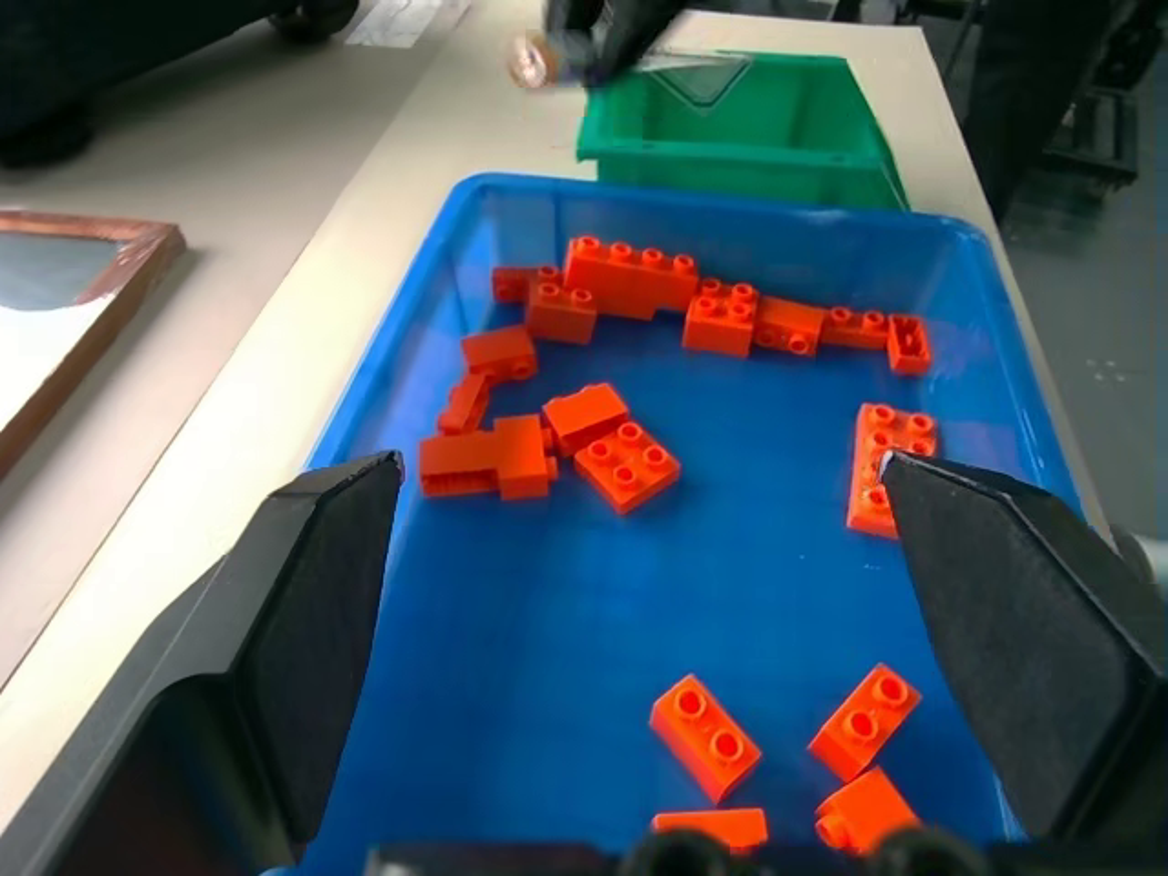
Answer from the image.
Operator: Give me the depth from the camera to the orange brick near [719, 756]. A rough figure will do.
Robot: approximately 19 centimetres
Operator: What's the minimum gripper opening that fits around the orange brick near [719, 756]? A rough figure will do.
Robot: approximately 2 centimetres
